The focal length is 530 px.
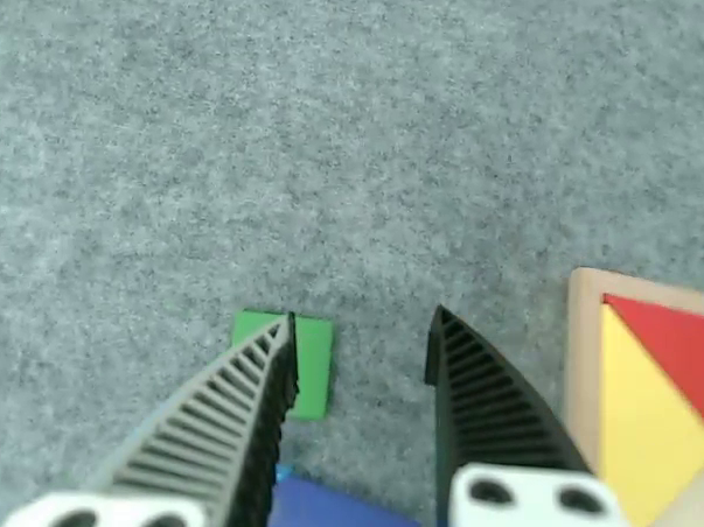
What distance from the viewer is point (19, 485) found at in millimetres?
176

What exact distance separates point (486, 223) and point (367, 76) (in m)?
0.09

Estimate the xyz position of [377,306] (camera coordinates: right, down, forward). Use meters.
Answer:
(0.010, 0.017, 0.212)

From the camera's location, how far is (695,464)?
20.0 centimetres

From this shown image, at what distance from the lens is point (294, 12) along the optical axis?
0.819 ft

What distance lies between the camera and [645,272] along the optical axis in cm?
23.4

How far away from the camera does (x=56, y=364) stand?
18.8 centimetres

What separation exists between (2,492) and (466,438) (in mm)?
167

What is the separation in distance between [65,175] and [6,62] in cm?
6.0

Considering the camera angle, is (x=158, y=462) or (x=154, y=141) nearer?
(x=158, y=462)

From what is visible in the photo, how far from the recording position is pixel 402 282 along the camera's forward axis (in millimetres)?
216

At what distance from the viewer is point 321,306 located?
20.9 cm

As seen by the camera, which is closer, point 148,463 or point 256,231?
point 148,463

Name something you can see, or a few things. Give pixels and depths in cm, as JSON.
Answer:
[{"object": "green square tile", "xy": [307, 359], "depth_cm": 19.2}]

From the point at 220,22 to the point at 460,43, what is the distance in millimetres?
115

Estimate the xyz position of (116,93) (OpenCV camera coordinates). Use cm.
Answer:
(-10.0, -7.2, 22.4)

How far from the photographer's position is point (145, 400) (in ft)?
0.62

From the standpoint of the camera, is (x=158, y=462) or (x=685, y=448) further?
(x=685, y=448)
